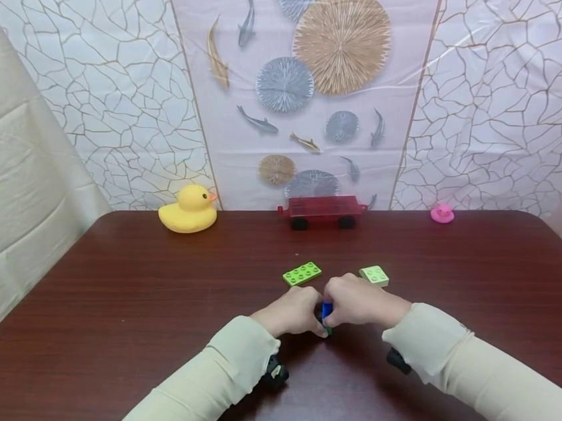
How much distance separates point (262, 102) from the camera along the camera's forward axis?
1.887 ft

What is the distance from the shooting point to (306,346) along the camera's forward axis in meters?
0.454

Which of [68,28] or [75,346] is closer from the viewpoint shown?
[75,346]

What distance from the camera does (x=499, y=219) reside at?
69.2cm

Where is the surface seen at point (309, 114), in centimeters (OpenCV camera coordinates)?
(5.3, -19.4, 58.6)

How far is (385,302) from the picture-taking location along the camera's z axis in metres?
0.359

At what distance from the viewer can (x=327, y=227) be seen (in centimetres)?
69.4

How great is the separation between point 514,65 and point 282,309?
0.560m

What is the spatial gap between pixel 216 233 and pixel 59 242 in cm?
31.0

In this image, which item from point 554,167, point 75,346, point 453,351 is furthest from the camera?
point 554,167

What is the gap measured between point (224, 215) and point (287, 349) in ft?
1.311

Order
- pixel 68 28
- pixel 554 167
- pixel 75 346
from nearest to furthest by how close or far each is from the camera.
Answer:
pixel 75 346 → pixel 68 28 → pixel 554 167

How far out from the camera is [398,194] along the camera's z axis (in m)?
0.709

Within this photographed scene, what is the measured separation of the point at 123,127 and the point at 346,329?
57.6 centimetres

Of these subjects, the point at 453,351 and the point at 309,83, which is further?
the point at 309,83

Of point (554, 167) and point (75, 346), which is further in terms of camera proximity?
point (554, 167)

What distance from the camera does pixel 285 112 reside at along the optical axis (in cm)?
58.5

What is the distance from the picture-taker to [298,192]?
2.340ft

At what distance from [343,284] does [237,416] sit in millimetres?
219

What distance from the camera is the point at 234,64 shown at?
21.20 inches

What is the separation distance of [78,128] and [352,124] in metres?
0.530

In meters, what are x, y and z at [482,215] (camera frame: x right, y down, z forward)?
(0.449, 0.012, 0.701)

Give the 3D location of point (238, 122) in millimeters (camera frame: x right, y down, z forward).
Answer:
(-80, -183, 610)
